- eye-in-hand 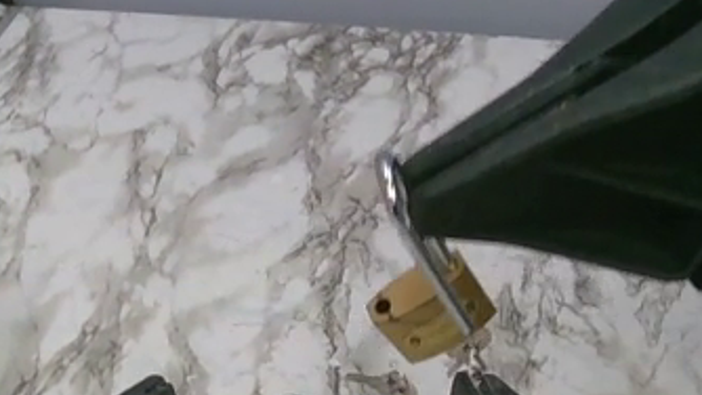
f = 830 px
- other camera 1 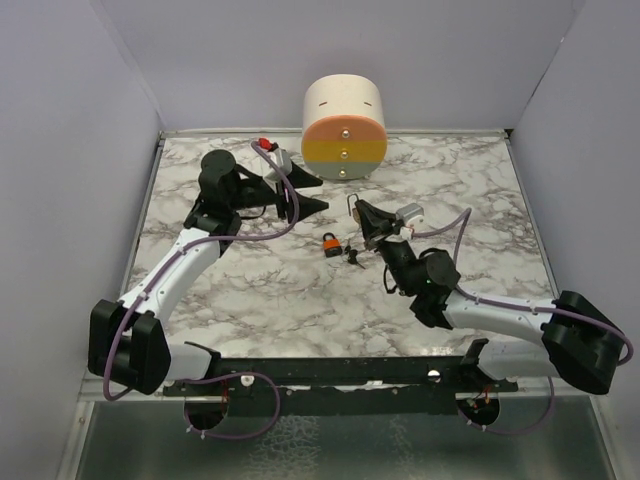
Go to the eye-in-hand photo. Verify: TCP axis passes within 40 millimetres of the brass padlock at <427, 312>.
No

